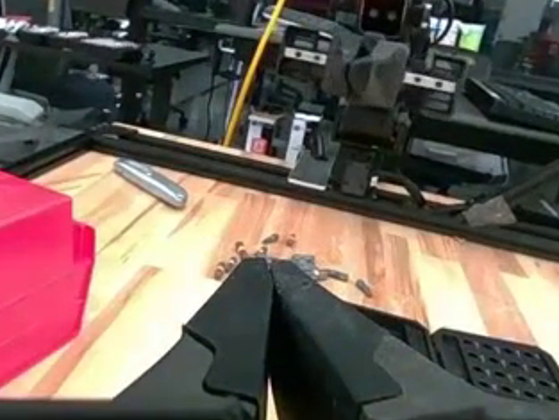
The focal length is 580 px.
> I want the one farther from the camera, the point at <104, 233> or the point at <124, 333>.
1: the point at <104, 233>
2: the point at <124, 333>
1
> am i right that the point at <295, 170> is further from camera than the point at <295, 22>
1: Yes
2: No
1
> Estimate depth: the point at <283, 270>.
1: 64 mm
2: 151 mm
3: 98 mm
3
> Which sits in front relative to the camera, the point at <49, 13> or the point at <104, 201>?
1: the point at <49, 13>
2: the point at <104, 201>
2
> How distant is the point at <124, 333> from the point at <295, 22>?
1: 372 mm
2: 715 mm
1
